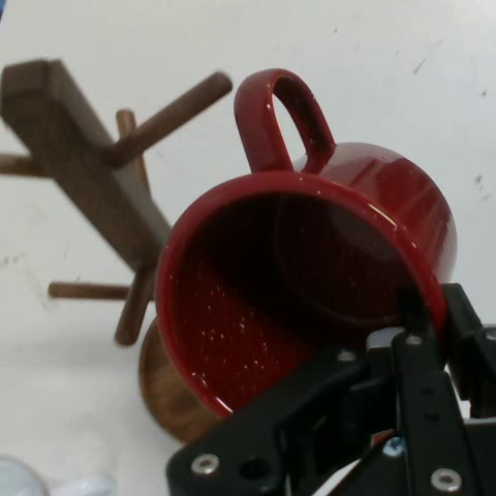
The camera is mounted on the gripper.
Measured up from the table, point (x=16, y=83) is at 30 cm.
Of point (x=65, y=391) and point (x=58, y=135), point (x=65, y=391) is lower.
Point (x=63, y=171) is 27 cm above the table.
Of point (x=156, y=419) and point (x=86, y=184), point (x=156, y=419) is lower.
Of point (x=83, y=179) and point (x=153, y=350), point (x=83, y=179) is higher.
